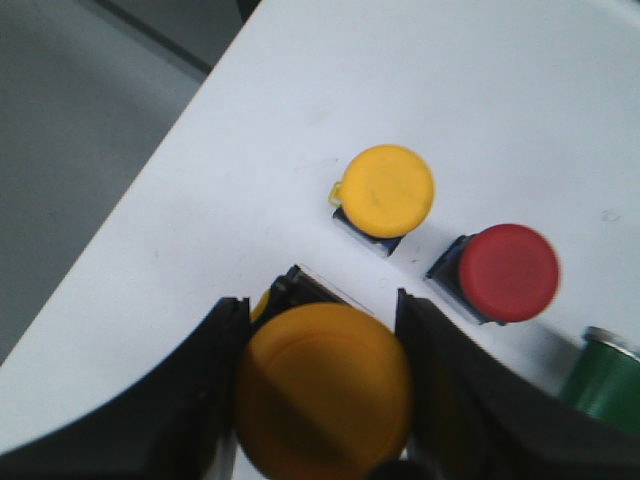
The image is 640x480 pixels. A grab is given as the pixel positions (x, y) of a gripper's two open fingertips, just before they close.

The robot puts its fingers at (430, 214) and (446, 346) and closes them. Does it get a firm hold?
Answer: No

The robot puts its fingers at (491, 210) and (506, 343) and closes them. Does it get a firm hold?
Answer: Yes

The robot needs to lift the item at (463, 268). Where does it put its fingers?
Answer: [[473, 210], [503, 345]]

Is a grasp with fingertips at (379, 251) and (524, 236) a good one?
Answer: No

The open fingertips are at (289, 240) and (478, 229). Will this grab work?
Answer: No

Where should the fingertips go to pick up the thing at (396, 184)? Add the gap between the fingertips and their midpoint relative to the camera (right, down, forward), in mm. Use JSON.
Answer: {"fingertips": [[322, 176], [441, 231]], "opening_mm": 60, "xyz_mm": [28, -6, 225]}

